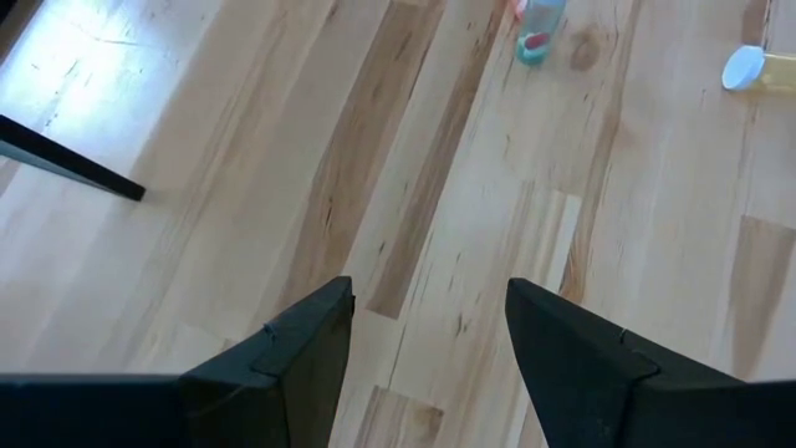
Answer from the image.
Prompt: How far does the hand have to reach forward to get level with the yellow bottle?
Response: It's 17.4 centimeters.

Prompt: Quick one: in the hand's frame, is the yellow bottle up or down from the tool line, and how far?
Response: That's 6.3 centimeters up, gripper frame.

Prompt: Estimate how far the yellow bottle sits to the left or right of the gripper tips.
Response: Looks like 21.5 centimeters right.

